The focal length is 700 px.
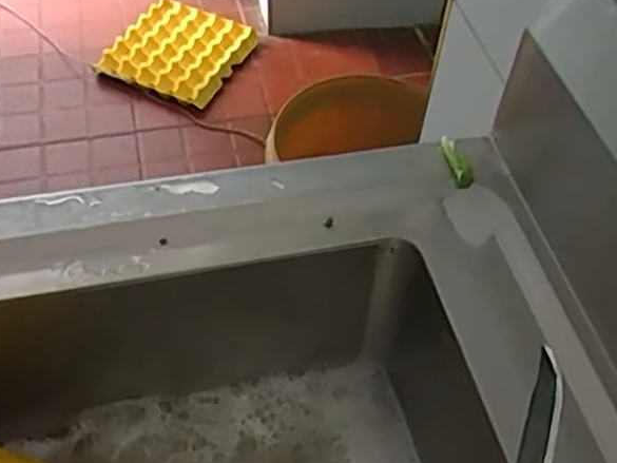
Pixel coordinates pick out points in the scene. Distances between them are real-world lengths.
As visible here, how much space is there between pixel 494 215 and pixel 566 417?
14.0cm

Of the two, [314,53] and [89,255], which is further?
[314,53]

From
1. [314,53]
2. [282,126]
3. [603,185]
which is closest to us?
[603,185]

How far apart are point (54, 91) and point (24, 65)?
10.5cm

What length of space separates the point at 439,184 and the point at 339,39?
1421mm

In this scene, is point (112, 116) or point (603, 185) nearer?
point (603, 185)

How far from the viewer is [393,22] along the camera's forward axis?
68.71 inches

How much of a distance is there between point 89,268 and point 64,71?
1283 mm

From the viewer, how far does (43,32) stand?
65.21 inches

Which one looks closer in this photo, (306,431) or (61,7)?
(306,431)

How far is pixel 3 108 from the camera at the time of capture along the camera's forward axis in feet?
5.044

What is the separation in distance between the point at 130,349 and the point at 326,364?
0.171 metres

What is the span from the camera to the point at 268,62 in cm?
164.3

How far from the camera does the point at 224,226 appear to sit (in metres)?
0.452

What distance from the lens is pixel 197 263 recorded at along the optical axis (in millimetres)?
447

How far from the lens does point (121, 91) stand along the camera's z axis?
1.562 meters

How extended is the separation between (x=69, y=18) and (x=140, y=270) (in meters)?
1.387

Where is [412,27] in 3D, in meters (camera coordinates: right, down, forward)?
(0.262, -0.509, 1.768)

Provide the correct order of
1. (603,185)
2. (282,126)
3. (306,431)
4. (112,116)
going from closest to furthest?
(603,185) → (306,431) → (282,126) → (112,116)

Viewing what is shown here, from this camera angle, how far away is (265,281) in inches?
22.47

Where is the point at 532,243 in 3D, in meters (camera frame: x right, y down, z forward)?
(0.149, 0.008, 0.466)

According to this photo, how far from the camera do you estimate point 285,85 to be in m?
1.584

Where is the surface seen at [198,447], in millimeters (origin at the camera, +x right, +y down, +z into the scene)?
(-86, 169, 551)
